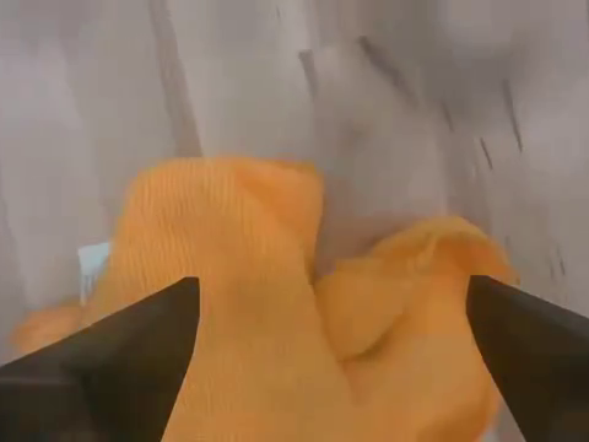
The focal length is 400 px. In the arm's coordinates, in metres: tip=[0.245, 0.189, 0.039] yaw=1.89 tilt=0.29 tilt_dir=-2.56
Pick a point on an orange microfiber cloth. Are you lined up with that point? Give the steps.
Orange microfiber cloth: at (336, 360)
Spot straight below the gripper: (331, 257)
Offset right in the image ≈ 0.003 m
Offset up in the image ≈ -0.037 m
Image right, in the arm's axes = (cos(yaw), sin(yaw)) = (cos(1.89), sin(1.89)) = (-0.314, 0.949)
Image up, in the arm's axes = (-sin(yaw), cos(yaw)) = (-0.949, -0.314)
Move = offset right × image right + offset up × image up = 0.003 × (-0.314, 0.949) + (-0.037) × (-0.949, -0.314) = (0.034, 0.014) m
Target = tip + move = (0.245, 0.189) + (0.034, 0.014) = (0.279, 0.203) m
Length of the move = √(0.034² + 0.014²) = 0.037 m
Lined up (within 0.02 m)? 0.037 ≥ 0.02, so no
